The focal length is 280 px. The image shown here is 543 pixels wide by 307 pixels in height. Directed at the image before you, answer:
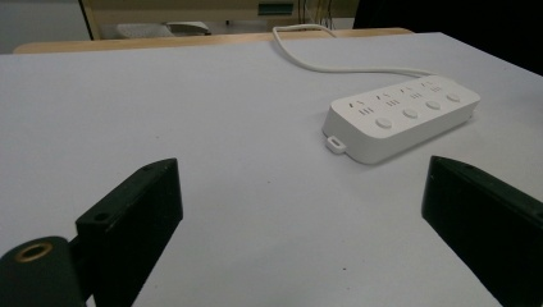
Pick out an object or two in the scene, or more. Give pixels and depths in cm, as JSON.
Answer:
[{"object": "strip", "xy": [402, 117], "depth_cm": 27.3}]

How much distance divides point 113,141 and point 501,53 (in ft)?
3.451

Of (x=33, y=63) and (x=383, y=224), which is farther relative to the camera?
(x=33, y=63)

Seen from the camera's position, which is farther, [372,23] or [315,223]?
[372,23]

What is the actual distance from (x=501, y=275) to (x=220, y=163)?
0.202 metres

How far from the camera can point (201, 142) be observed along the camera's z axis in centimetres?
25.9

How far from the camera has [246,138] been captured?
27.1 cm

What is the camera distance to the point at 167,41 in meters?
0.458

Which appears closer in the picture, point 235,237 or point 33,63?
point 235,237

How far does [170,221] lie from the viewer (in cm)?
8.8

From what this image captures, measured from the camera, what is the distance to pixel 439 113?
289 mm

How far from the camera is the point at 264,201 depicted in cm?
21.5

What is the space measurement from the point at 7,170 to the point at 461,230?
0.288 metres

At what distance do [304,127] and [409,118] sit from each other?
104mm

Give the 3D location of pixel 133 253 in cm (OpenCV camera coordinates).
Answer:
(-3.4, 2.5, 6.9)

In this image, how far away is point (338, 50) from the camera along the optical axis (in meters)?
0.479

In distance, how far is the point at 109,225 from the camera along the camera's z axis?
6.0 centimetres

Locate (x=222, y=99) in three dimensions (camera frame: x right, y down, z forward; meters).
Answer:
(-0.057, -0.063, 0.321)
